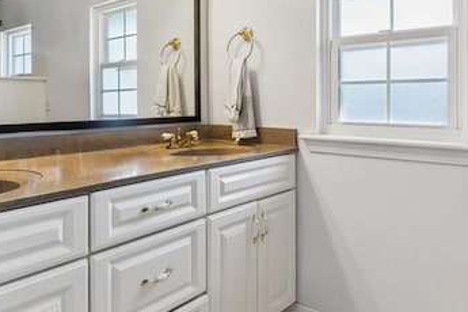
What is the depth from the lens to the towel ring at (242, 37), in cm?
222.7
